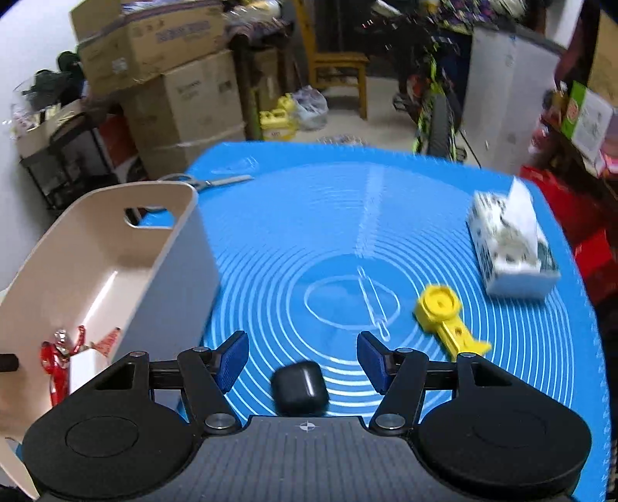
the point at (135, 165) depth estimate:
36.7 inches.
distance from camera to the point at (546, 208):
15.0 inches.
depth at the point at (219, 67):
33.0 inches.
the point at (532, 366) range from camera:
8.7 inches.
